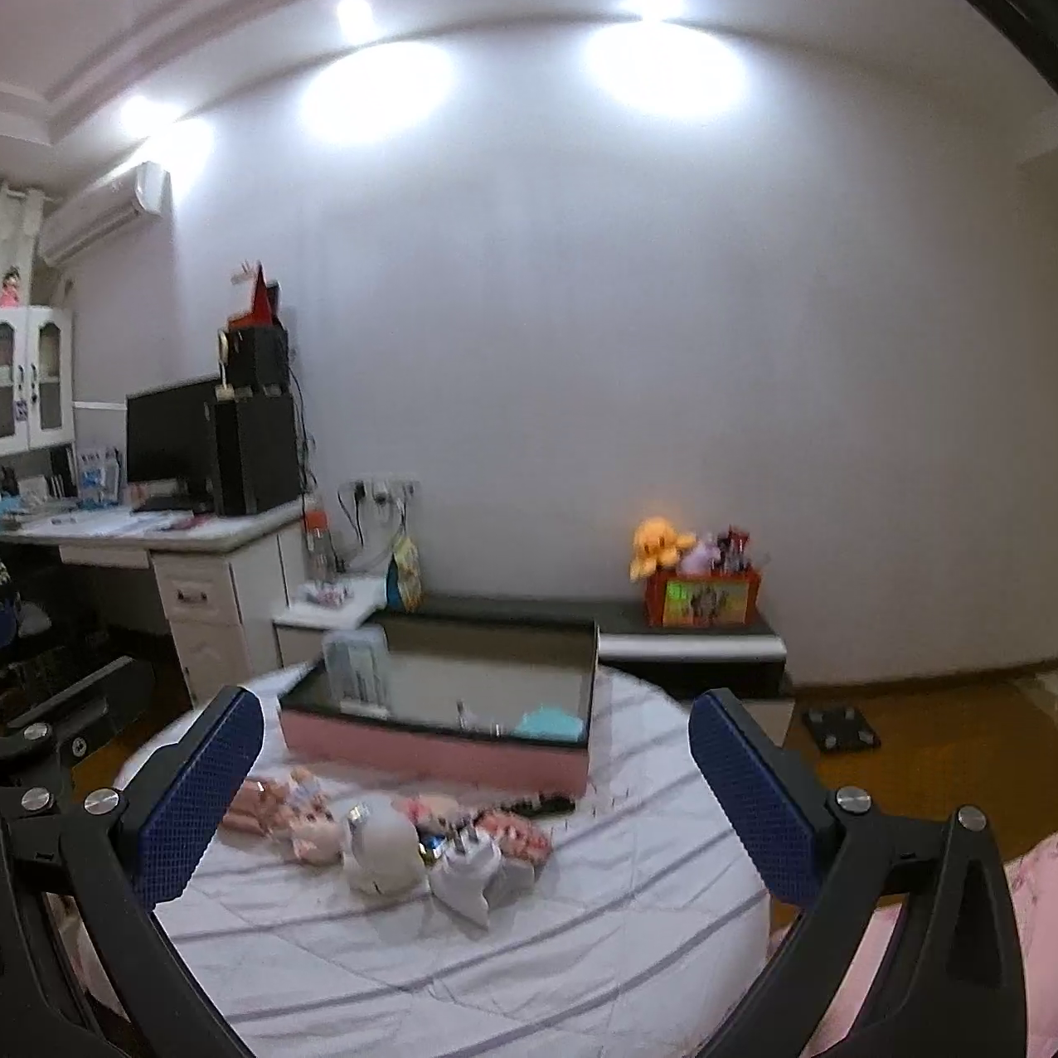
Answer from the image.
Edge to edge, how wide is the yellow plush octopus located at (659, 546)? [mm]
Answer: 182 millimeters
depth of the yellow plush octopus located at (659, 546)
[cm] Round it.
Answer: 133 centimeters
